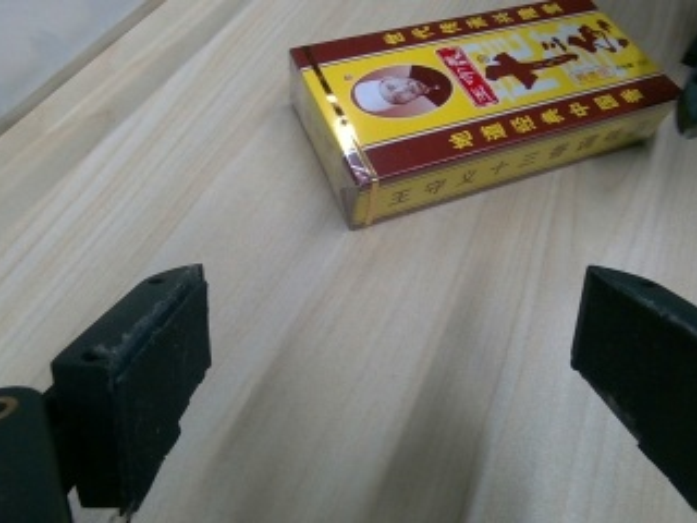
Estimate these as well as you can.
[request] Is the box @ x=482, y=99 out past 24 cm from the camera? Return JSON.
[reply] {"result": false}
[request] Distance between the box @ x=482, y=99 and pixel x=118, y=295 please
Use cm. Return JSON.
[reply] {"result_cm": 12.3}
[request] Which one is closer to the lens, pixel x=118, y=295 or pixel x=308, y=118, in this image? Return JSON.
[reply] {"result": "pixel x=118, y=295"}
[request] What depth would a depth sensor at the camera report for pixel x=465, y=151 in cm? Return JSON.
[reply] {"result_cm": 13.6}
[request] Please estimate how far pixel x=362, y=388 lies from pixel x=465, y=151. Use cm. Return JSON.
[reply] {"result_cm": 7.3}
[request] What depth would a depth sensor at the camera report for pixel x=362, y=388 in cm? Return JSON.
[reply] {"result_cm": 12.5}
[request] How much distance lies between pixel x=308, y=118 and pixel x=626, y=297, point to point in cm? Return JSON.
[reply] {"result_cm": 11.1}
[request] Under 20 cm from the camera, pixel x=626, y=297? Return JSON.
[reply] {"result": true}
